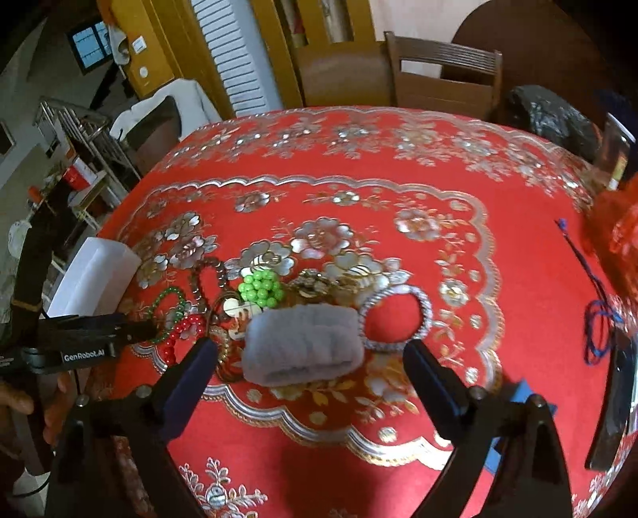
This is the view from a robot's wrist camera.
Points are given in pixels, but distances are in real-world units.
Q: How far does point (x=223, y=136) sit from point (x=318, y=298)? Tell me briefly.
A: Approximately 46.5 cm.
Q: In terms of depth, which comes first from the camera: point (x=318, y=298) or point (x=340, y=234)? Tell me briefly.
A: Should be point (x=318, y=298).
Q: Can you tell how much farther the camera is from point (x=156, y=312) than from point (x=248, y=466)? Tell me briefly.
A: Something like 9.5 cm.
Q: Depth reading at point (x=390, y=435)? Answer in a sentence.
A: That's 13.4 cm.
Q: Between point (x=223, y=136) and point (x=321, y=418), which is nearer the lens? Tell me briefly.
A: Point (x=321, y=418).
Q: Tell me how far it is between point (x=340, y=234) and point (x=248, y=466). Answer in a sentence.
A: I get 22.3 cm.
